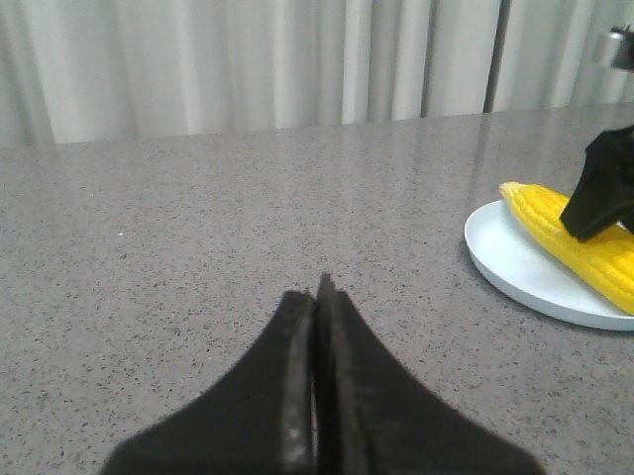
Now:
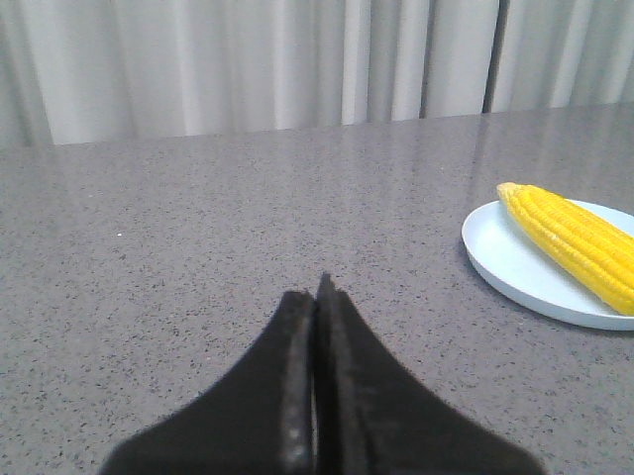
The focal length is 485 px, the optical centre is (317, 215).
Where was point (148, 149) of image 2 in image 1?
[148, 148]
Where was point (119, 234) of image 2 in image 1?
[120, 233]
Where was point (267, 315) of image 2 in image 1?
[269, 314]
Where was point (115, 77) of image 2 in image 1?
[116, 76]
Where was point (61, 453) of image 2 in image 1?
[62, 453]
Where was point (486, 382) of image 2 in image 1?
[489, 382]
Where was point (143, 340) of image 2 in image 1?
[144, 340]
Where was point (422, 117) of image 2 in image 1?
[423, 116]
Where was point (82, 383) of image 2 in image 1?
[83, 383]
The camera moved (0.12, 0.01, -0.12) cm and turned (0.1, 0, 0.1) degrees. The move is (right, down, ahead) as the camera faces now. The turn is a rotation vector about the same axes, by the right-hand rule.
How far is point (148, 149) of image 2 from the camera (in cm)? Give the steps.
In image 1: (148, 148)
Lens distortion: small
With the camera's turn undone = (148, 148) rotated by (-0.1, 0, -0.1) degrees = (148, 149)
Shift in x = 148 − 148 = 0 px, too small to triangulate
Estimated depth ≈ 67.5 cm
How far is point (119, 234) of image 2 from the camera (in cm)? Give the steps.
In image 1: (120, 233)
Lens distortion: small
With the camera's turn undone = (120, 233) rotated by (-0.1, 0, -0.1) degrees = (120, 234)
Shift in x = 120 − 119 = 1 px, too small to triangulate
Estimated depth ≈ 47.1 cm
